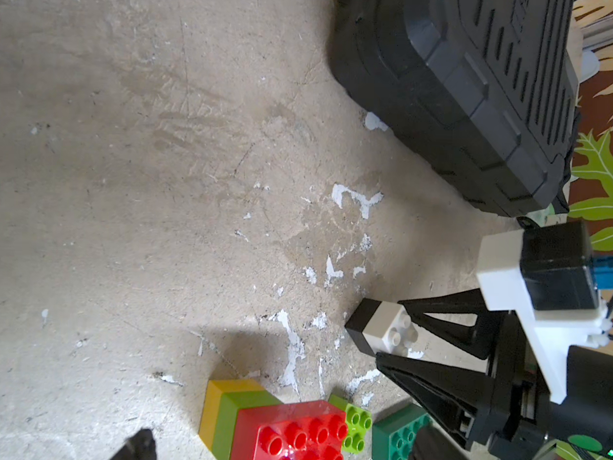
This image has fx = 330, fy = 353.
(1) In a re-render with exponential distance fog, which would show weaker contrast, the lime green brick at (359, 416) or the long red plastic brick at (287, 439)?
A: the long red plastic brick B: the lime green brick
Solution: B: the lime green brick
(2) A laser rangefinder at the camera fires one pulse that strikes both the long red plastic brick at (287, 439) and the lime green brick at (359, 416). Does the reflection off the long red plastic brick at (287, 439) come back earlier?
A: no B: yes
Solution: B: yes
